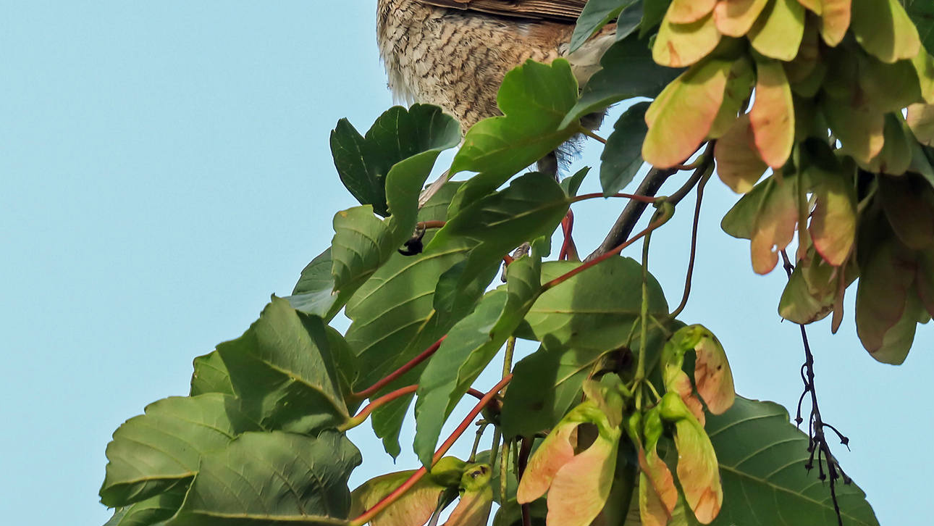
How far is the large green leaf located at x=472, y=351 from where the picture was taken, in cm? approx. 47.0 cm
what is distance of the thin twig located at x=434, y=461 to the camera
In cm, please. approx. 47.3 cm
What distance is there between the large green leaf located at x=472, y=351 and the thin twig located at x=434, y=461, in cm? approx. 3.0 cm
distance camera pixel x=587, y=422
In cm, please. approx. 46.0 cm
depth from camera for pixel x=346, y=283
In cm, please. approx. 51.1 cm
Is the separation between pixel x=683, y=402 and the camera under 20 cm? nope
